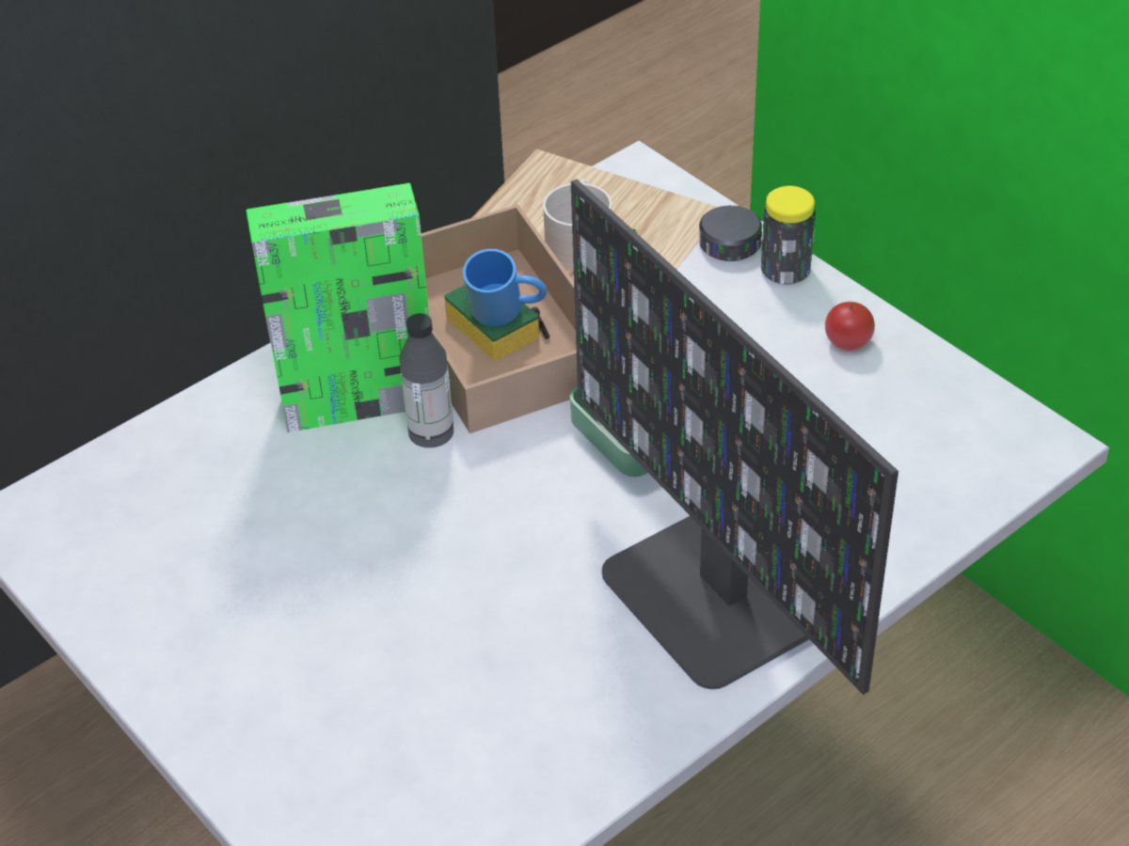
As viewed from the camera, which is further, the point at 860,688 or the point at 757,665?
the point at 757,665

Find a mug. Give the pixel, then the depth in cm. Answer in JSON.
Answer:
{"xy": [497, 288], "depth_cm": 243.6}

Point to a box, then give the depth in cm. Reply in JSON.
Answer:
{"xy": [340, 301], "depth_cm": 222.9}

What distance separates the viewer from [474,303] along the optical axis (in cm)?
238.1

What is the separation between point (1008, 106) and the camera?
98.69 inches

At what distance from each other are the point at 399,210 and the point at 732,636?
610 millimetres

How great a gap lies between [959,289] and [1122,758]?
741 mm

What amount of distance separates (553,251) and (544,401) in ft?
0.911

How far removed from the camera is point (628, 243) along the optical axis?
194.6 cm

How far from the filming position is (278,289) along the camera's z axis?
2.196 m

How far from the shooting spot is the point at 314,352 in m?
2.274

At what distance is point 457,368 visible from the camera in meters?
2.422

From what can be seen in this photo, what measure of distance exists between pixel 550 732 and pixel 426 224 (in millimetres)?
1255

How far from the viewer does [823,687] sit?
2.946 metres

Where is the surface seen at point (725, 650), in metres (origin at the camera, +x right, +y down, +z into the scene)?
(0.176, 0.248, 2.081)

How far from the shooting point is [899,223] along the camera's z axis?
9.164ft

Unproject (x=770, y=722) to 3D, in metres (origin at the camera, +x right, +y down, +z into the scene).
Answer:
(0.312, 0.455, 2.903)

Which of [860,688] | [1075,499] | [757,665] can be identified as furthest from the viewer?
[1075,499]

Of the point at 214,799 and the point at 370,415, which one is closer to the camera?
the point at 214,799
